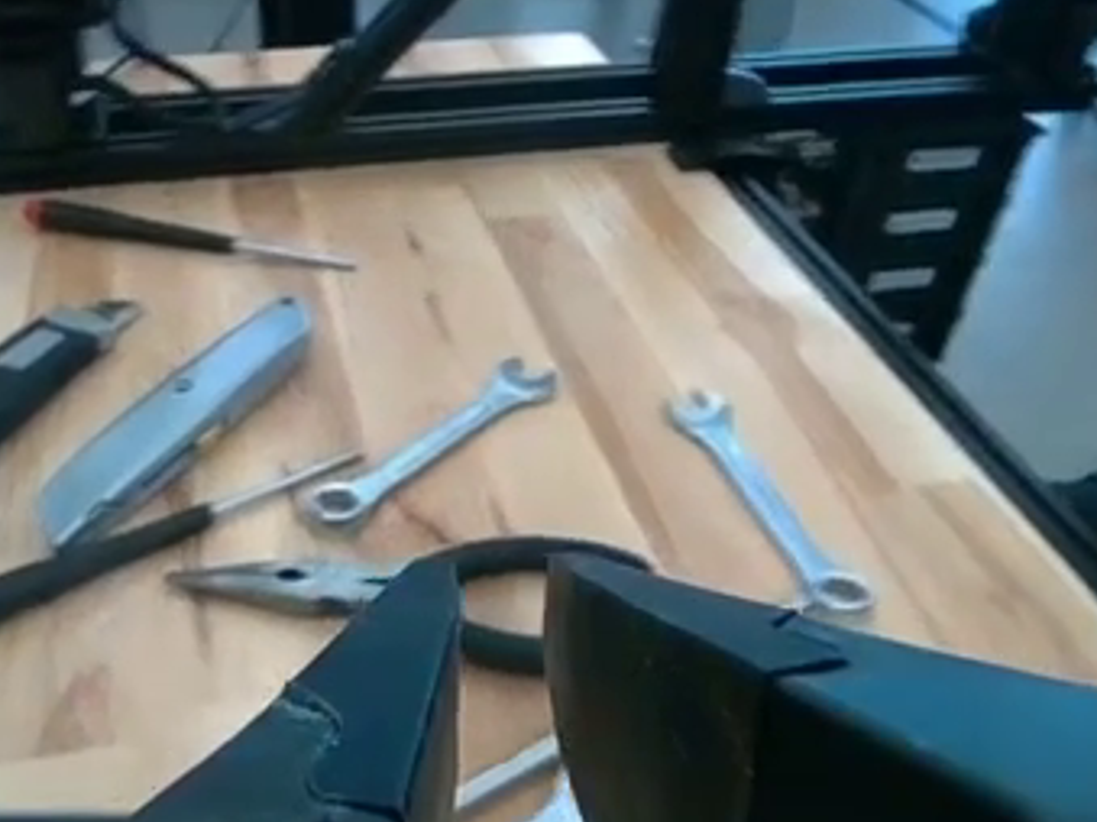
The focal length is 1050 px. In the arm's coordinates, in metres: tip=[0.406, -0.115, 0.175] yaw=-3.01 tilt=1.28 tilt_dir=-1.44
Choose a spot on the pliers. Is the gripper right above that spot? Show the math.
Pliers: at (289, 587)
Going straight down, the gripper lands: below the image
Gap right in the image ≈ -0.054 m
Gap up in the image ≈ 0.164 m
Image right, in the arm's axes = (cos(yaw), sin(yaw)) = (cos(-3.01), sin(-3.01)) = (-0.991, -0.131)
Image up, in the arm's axes = (-sin(yaw), cos(yaw)) = (0.131, -0.991)
Move = gap right * image right + gap up * image up = -0.054 * (-0.991, -0.131) + 0.164 * (0.131, -0.991) = (0.075, -0.155) m
New position = tip + move = (0.406, -0.115) + (0.075, -0.155) = (0.481, -0.270) m
Distance to move = sqrt(0.075^2 + (-0.155)^2) = 0.172 m
Lined up (within 0.02 m)? 0.172 >= 0.02, so no
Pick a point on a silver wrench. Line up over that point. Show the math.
Silver wrench: at (338, 506)
Going straight down, the gripper lands: below the image
Gap right in the image ≈ -0.042 m
Gap up in the image ≈ 0.210 m
Image right, in the arm's axes = (cos(yaw), sin(yaw)) = (cos(-3.01), sin(-3.01)) = (-0.991, -0.131)
Image up, in the arm's axes = (-sin(yaw), cos(yaw)) = (0.131, -0.991)
Move = gap right * image right + gap up * image up = -0.042 * (-0.991, -0.131) + 0.210 * (0.131, -0.991) = (0.069, -0.203) m
New position = tip + move = (0.406, -0.115) + (0.069, -0.203) = (0.475, -0.318) m
Distance to move = sqrt(0.069^2 + (-0.203)^2) = 0.214 m
Already lined up (within 0.02 m)? 0.214 >= 0.02, so no
